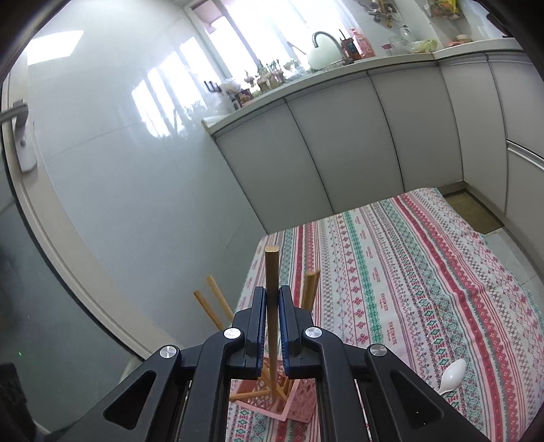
From the camera's point of view, which is nearer: point (153, 221) or point (210, 65)?
point (153, 221)

Taking depth into account, what's the distance between point (258, 160) and point (332, 224) in metres?
0.579

What's the range from the camera to point (311, 125) in metres?
0.842

